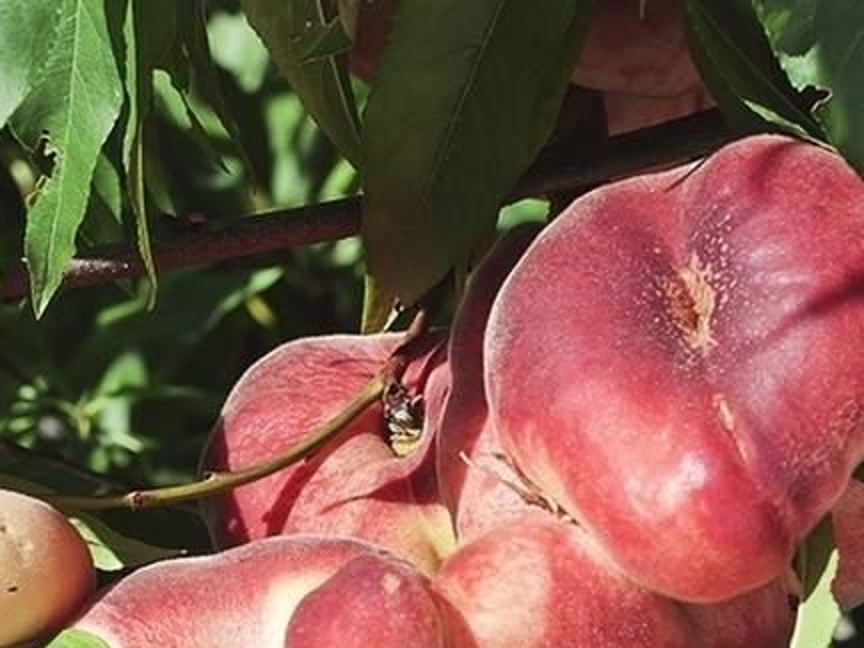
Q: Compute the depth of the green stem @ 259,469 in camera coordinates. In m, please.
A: 0.580 m
